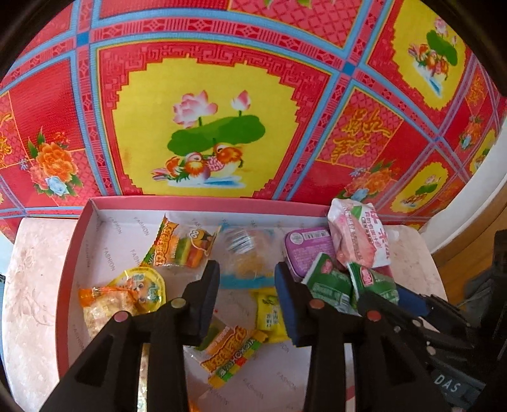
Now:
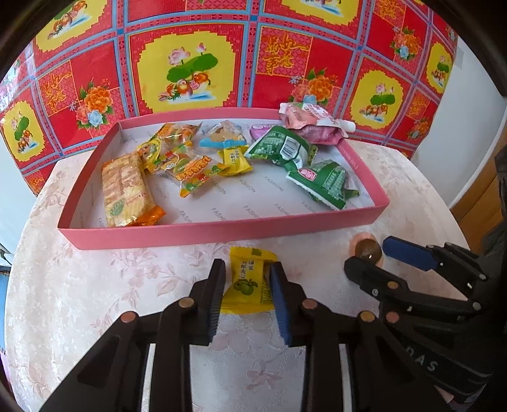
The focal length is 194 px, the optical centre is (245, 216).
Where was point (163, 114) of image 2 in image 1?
[160, 199]
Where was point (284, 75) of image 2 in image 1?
[348, 166]
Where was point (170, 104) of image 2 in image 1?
[170, 186]
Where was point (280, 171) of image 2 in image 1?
hidden
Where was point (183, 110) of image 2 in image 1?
[192, 196]
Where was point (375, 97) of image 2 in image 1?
[421, 188]
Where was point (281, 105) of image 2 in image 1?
[333, 202]
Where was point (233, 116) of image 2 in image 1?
[263, 211]
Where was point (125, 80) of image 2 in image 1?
[94, 138]
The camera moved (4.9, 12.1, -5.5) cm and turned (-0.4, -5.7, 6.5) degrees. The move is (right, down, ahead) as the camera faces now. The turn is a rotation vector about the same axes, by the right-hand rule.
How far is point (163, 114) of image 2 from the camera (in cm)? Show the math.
Match in image 1: (160, 199)
Lens distortion: too large to triangulate
Depth by eye: about 20.5 cm
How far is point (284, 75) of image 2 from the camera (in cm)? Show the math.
Match in image 1: (348, 166)
Lens distortion: too large to triangulate
Depth by eye: about 19.2 cm
